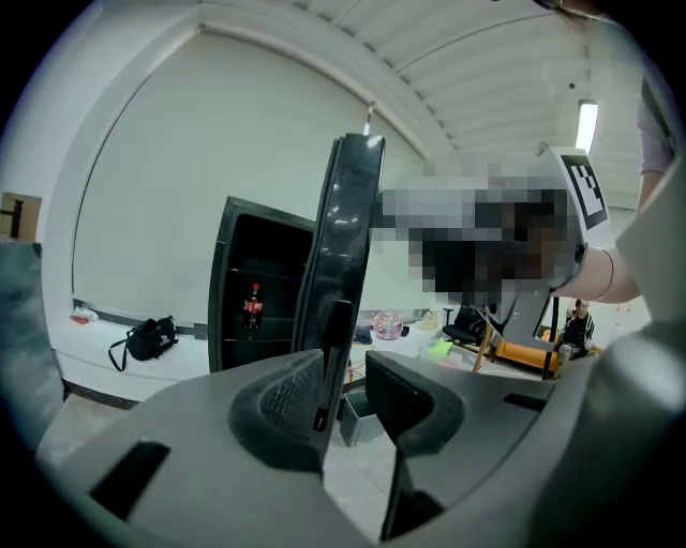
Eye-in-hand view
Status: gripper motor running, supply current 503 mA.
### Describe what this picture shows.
A fisheye view past two gripper fingers shows a black cabinet standing open with a bottle inside, a black bag on a white ledge, and another gripper device held by a person on the right.

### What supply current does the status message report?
503 mA

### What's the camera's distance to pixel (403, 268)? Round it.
1.63 m

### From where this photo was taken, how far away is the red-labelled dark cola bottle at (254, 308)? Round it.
0.49 m

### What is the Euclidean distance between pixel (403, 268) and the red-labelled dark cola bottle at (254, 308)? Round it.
1.47 m

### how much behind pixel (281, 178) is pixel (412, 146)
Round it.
0.70 m

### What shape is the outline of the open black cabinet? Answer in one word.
Rectangular

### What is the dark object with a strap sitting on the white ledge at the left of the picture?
A black bag

